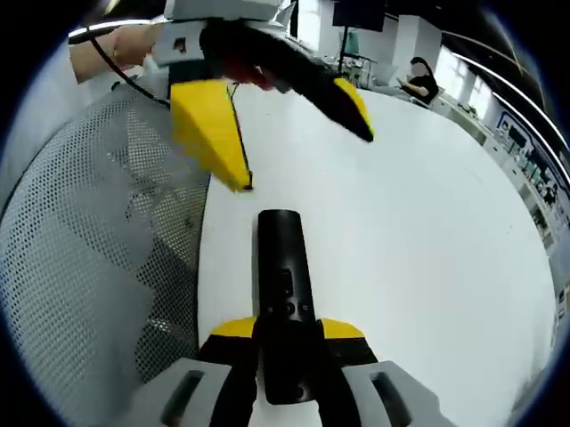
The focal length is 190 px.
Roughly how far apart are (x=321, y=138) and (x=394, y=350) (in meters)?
0.30

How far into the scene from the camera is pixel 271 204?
19.8 centimetres

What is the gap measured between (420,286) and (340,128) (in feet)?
0.96

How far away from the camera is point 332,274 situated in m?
0.16

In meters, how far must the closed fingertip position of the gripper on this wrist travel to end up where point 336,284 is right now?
0.04

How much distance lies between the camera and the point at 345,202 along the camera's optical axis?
20.3 centimetres

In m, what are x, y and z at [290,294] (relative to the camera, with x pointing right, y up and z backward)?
(0.003, -0.045, -0.118)

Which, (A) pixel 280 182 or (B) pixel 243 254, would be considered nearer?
(B) pixel 243 254

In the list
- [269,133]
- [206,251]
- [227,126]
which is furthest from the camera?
[269,133]

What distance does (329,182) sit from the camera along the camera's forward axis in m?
0.22

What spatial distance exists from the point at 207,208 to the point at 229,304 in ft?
0.35

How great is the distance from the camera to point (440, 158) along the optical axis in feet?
0.95

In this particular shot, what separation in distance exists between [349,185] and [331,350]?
19.0cm

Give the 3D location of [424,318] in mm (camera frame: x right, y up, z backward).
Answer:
(134, -89, -129)

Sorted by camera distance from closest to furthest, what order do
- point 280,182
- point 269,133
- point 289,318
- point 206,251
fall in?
point 289,318, point 206,251, point 280,182, point 269,133

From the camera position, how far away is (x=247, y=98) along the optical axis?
1.311ft

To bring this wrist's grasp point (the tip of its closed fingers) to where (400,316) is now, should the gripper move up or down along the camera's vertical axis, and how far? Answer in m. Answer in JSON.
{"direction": "down", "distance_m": 0.027}

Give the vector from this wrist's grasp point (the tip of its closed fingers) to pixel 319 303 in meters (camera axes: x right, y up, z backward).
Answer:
(0.016, -0.008, -0.015)

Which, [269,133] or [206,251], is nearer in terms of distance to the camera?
[206,251]

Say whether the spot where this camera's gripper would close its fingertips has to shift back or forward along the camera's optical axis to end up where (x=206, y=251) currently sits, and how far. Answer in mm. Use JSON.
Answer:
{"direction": "forward", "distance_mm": 38}

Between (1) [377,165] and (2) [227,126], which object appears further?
(1) [377,165]

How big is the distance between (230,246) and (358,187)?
16.5 centimetres

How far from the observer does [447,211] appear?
0.671 feet

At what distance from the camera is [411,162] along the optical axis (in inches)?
10.37

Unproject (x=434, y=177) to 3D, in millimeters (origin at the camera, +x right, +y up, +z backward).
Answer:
(261, 86, -247)

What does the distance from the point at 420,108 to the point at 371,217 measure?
2.650 feet

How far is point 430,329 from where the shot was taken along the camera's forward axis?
0.12 m
